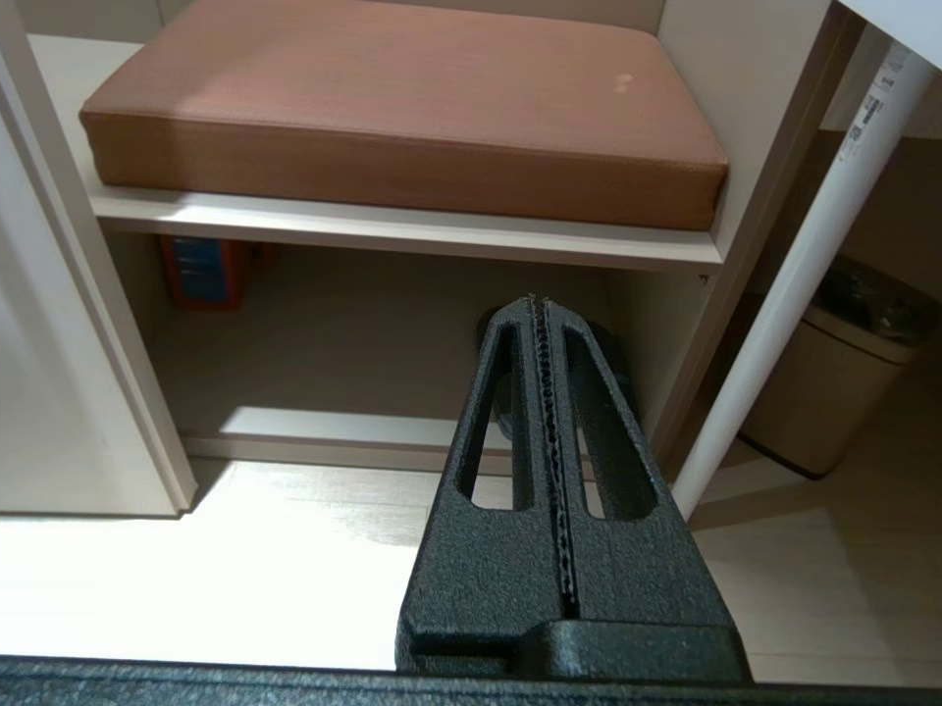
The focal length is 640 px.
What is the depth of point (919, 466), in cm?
103.8
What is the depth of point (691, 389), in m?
0.817
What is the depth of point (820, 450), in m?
0.964
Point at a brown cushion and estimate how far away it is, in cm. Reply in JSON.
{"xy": [356, 101], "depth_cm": 68.3}
